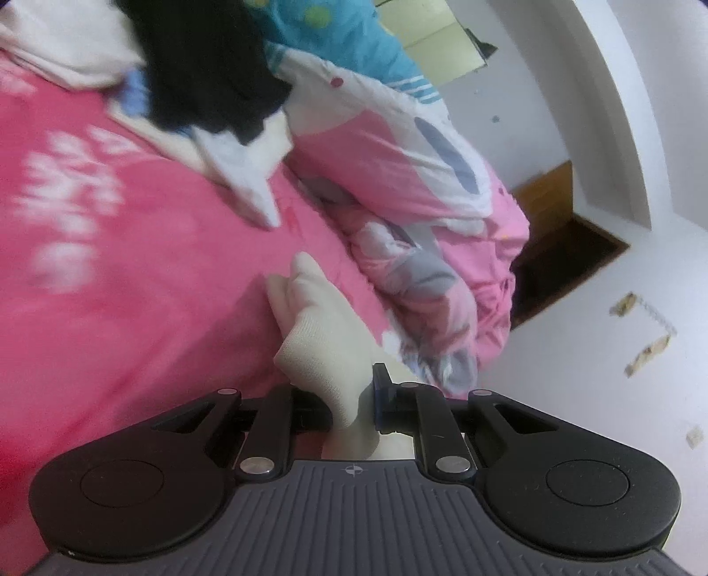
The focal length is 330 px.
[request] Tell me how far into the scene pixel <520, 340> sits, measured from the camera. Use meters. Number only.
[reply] 2.05
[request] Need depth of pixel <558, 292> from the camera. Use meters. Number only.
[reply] 2.11
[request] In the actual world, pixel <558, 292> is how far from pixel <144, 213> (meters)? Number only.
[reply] 2.54
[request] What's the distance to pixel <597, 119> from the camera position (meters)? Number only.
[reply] 1.98
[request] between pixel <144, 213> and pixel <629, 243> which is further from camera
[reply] pixel <629, 243>
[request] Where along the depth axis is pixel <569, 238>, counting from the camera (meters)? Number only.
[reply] 2.44
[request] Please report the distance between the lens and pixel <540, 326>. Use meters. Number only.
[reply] 2.01
